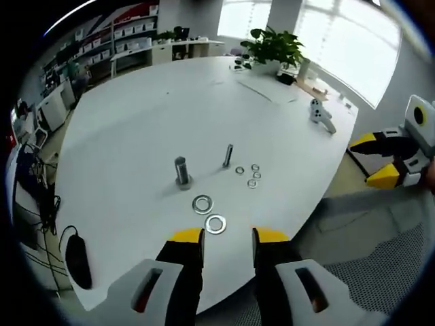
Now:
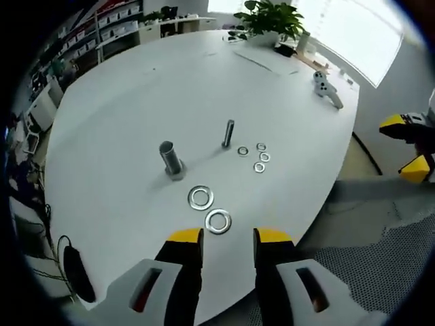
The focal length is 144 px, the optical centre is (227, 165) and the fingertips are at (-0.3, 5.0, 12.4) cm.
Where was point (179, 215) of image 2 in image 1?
[183, 218]
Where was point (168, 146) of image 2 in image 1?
[182, 160]
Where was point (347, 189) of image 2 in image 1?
[333, 206]
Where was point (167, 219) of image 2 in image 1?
[173, 220]
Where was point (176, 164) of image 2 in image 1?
[186, 175]
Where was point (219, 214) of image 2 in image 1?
[216, 218]
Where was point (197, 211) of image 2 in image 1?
[199, 215]
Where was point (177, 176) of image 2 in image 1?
[185, 186]
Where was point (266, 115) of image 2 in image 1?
[262, 140]
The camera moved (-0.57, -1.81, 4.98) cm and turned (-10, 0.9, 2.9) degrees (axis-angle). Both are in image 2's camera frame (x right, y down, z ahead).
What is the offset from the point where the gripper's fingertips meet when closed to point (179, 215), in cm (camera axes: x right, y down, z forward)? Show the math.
In image 1: (183, 218)
Lens distortion: small
With the camera's turn undone = (183, 218) rotated by (10, -0.9, -2.9) degrees = (185, 193)
Parallax in y = 193 - 215 = -22 px
Pixels from centre = 193 - 165 = 28 px
Depth = (focal length * move down - pixels from centre * move ahead) / parallax = (144 * (-1.81) - 28 * 4.98) / (-22) = (-260.64 - 139.44) / (-22) = -400.08 / (-22) = 18.2 cm
Right of the camera: about -6.7 cm
Down from the camera: about 7.0 cm
Offset = (right, down, depth) - fingertips = (-6.7, 7.0, 18.2) - (-0.3, 5.0, 12.4) = (-6.4, 2.0, 5.8) cm
Would the fingertips close on that exact spot? no
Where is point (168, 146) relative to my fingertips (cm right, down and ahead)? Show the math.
In image 1: (182, 160)
Lens distortion: small
With the camera's turn undone = (182, 160) rotated by (10, -0.9, -2.9) degrees = (178, 137)
Parallax in x = 178 - 168 = 10 px
Pixels from centre = 178 - 227 = -49 px
Depth = (focal length * move right - pixels from centre * move ahead) / parallax = (144 * (-0.57) - (-49) * 4.98) / 10 = (-82.08 - (-244.02)) / 10 = 161.94 / 10 = 16.2 cm
Right of the camera: about -7.1 cm
Down from the camera: about -2.3 cm
Offset = (right, down, depth) - fingertips = (-7.1, -2.3, 16.2) - (-0.3, 5.0, 12.4) = (-6.8, -7.3, 3.8) cm
Would the fingertips close on that exact spot? no
